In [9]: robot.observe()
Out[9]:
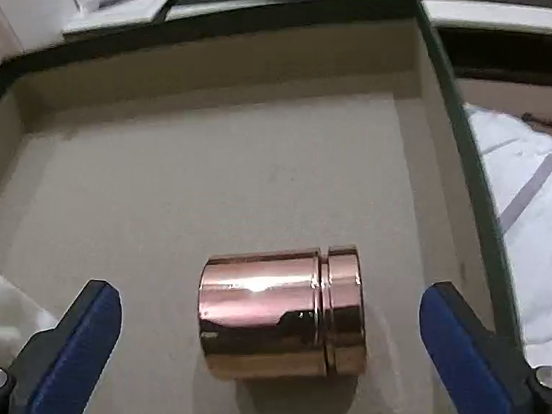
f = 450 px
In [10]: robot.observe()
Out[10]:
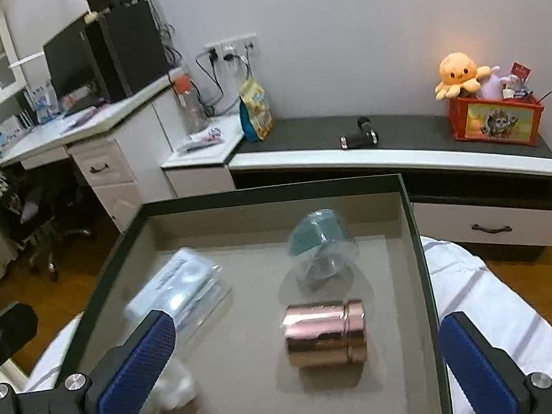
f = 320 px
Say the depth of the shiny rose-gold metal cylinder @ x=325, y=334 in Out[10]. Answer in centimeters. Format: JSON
{"estimate_cm": 18.9}
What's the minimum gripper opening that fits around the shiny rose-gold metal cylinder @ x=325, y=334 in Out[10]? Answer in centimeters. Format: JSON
{"estimate_cm": 5.1}
